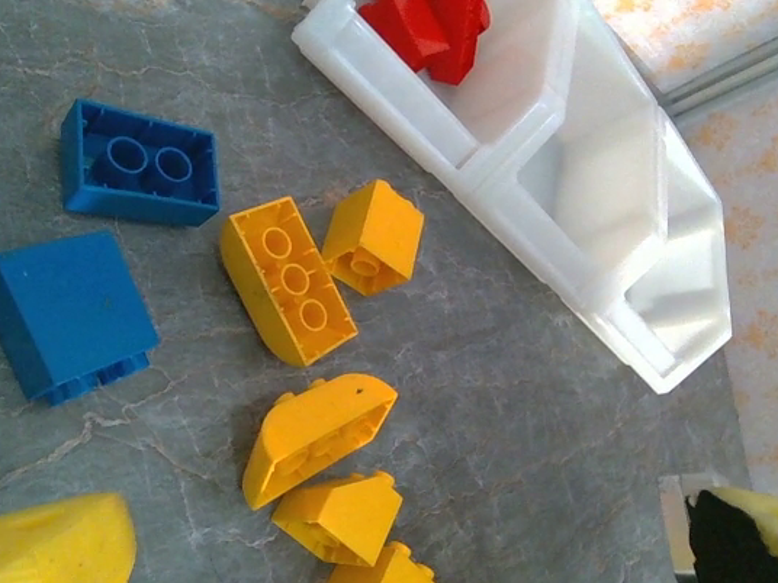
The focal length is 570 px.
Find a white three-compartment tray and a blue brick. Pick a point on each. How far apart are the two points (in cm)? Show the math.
White three-compartment tray: pixel (592, 224), depth ≈ 40.0 cm
Blue brick: pixel (64, 308), depth ≈ 15.8 cm
Offset across the image ≈ 23.6 cm
Depth offset = 40.0 - 15.8 = 24.2 cm
Straight-line distance = sqrt(offset across the image^2 + depth offset^2) = sqrt(23.6^2 + 24.2^2) = 33.8 cm
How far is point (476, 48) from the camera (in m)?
0.365
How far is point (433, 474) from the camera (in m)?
0.285
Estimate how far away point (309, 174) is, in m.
0.276
